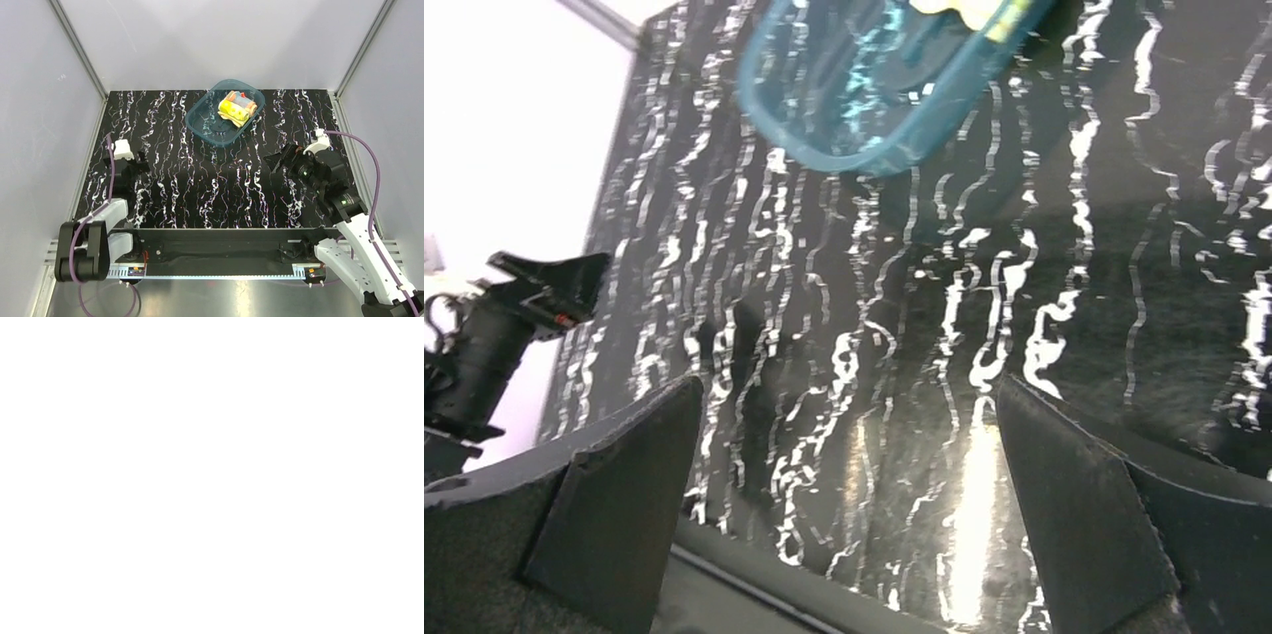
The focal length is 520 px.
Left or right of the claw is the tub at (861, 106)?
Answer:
Right.
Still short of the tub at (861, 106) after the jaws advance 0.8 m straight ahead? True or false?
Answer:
False.
